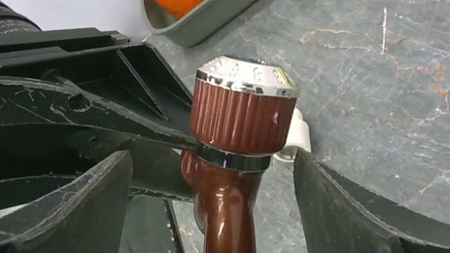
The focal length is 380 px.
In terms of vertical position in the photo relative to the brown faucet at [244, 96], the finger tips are further down.
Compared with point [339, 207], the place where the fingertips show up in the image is higher.
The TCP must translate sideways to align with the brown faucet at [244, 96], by 10 mm to the right.
